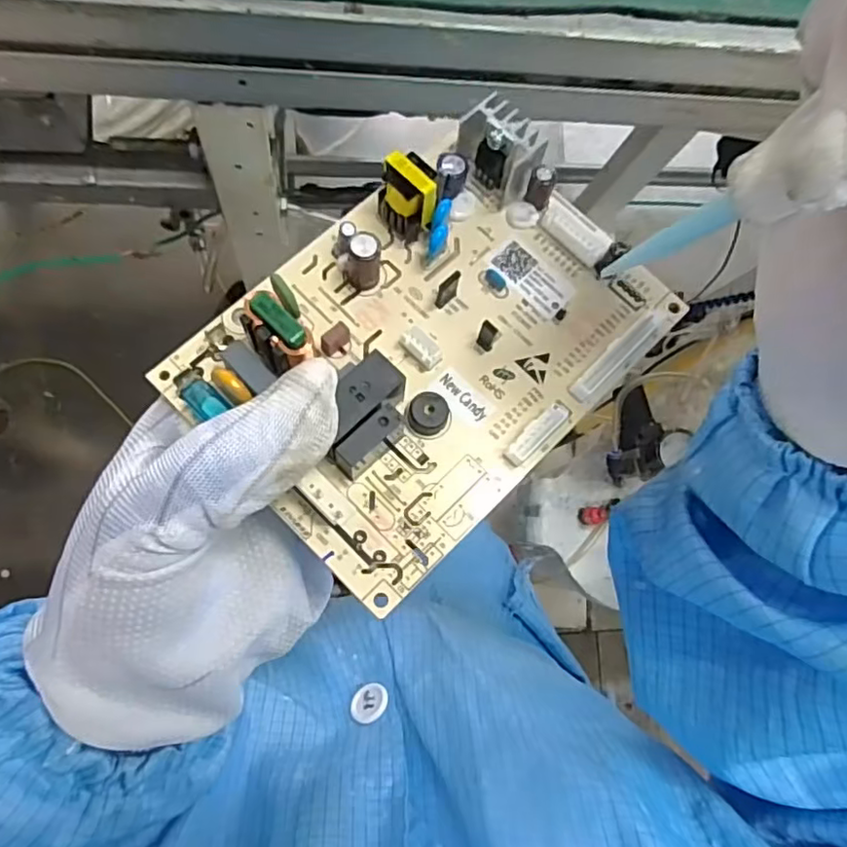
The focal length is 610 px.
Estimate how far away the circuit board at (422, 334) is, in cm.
18.4
